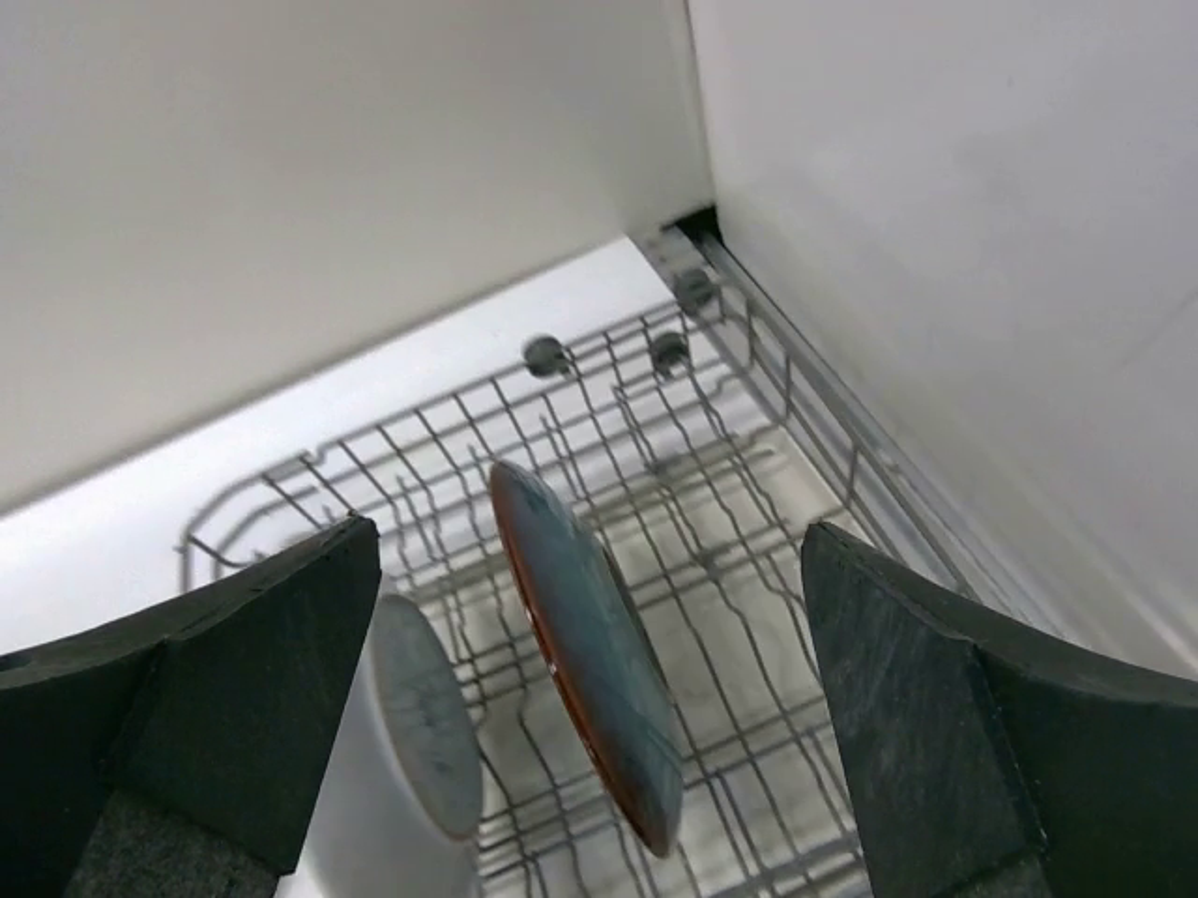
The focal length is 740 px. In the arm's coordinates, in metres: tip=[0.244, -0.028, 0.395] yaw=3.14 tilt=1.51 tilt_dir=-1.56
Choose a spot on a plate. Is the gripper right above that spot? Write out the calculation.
Plate: at (592, 640)
Where the gripper would land: (740, 820)
Gap right in the image ≈ -0.038 m
Gap up in the image ≈ 0.039 m
Image right, in the arm's axes = (cos(yaw), sin(yaw)) = (cos(3.14), sin(3.14)) = (-1.000, 0.002)
Image up, in the arm's axes = (-sin(yaw), cos(yaw)) = (-0.002, -1.000)
Move = gap right × image right + gap up × image up = -0.038 × (-1.000, 0.002) + 0.039 × (-0.002, -1.000) = (0.038, -0.039) m
Goal = tip + move = (0.244, -0.028) + (0.038, -0.039) = (0.282, -0.067) m
Distance to move = √(0.038² + (-0.039)²) = 0.054 m
Lined up (within 0.02 m)? 0.054 ≥ 0.02, so no
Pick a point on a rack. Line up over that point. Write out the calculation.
Rack: at (697, 431)
Where the gripper would land: (740, 820)
Gap right in the image ≈ -0.008 m
Gap up in the image ≈ 0.276 m
Image right, in the arm's axes = (cos(yaw), sin(yaw)) = (cos(3.14), sin(3.14)) = (-1.000, 0.002)
Image up, in the arm's axes = (-sin(yaw), cos(yaw)) = (-0.002, -1.000)
Move = gap right × image right + gap up × image up = -0.008 × (-1.000, 0.002) + 0.276 × (-0.002, -1.000) = (0.007, -0.276) m
Goal = tip + move = (0.244, -0.028) + (0.007, -0.276) = (0.251, -0.304) m
Distance to move = √(0.007² + (-0.276)²) = 0.276 m
Lined up already (within 0.02 m)? 0.276 ≥ 0.02, so no
